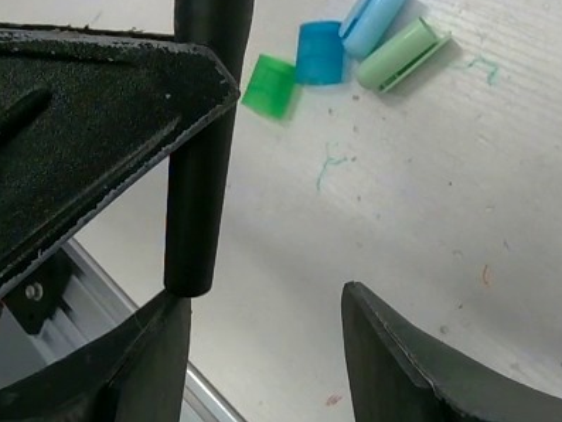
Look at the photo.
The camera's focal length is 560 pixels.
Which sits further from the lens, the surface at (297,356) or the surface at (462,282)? That would be the surface at (297,356).
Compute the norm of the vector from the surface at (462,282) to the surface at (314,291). It comes to 7.8cm.
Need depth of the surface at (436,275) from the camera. Estimated at 26.2cm.
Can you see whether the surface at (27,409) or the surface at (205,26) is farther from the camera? The more distant is the surface at (205,26).
